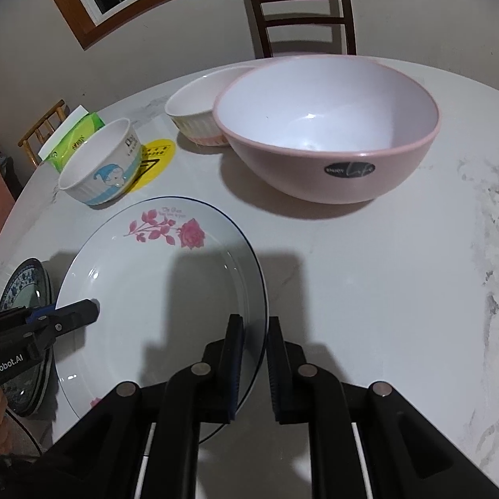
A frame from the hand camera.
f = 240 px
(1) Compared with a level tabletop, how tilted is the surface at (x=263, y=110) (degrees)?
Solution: 69
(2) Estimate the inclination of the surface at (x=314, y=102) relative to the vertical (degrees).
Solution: 21
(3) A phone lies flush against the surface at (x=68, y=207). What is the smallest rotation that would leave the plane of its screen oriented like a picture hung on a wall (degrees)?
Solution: 90
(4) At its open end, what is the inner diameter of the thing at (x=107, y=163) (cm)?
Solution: 10.8
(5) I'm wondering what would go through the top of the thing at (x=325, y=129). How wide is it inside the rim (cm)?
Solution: 14.3
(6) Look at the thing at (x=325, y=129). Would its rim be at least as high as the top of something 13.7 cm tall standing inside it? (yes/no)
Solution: no
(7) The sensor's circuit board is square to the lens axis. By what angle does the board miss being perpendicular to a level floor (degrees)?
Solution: 58
